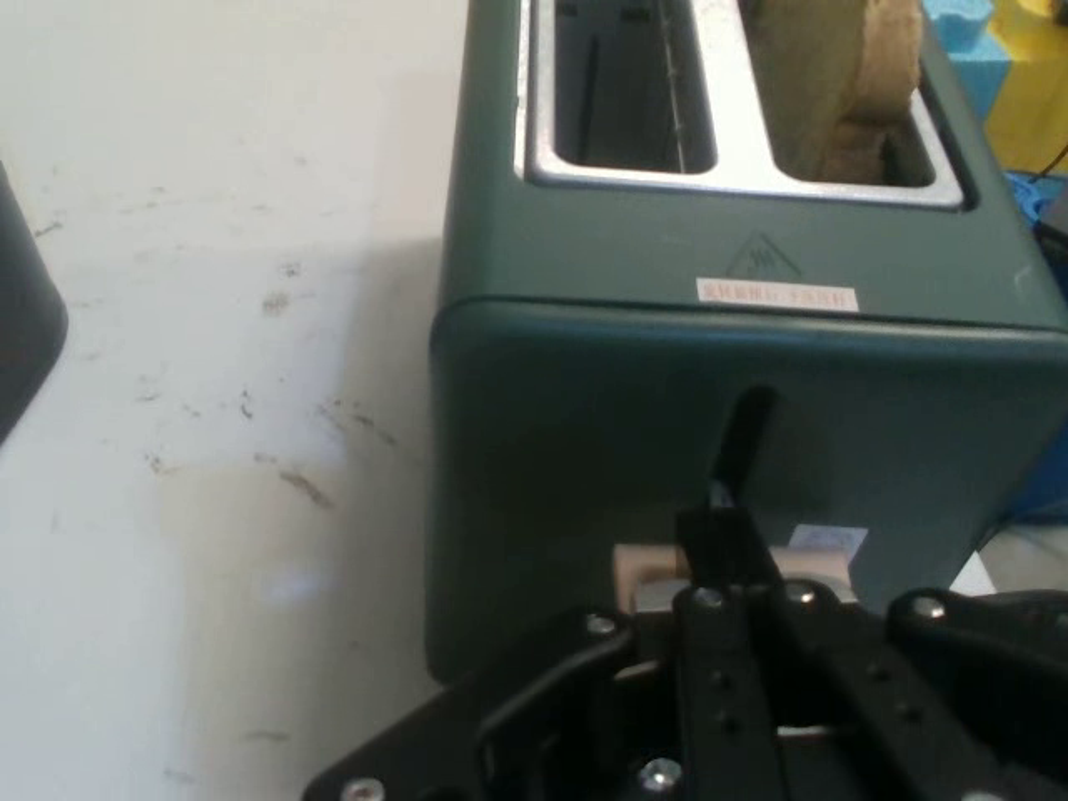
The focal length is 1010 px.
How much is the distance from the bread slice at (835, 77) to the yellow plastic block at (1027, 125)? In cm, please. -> Roughly 104.6cm.
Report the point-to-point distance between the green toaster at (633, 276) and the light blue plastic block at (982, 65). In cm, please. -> About 104.3cm, straight-line.
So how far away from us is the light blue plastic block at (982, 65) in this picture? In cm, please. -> It's roughly 107.1cm from the lens.
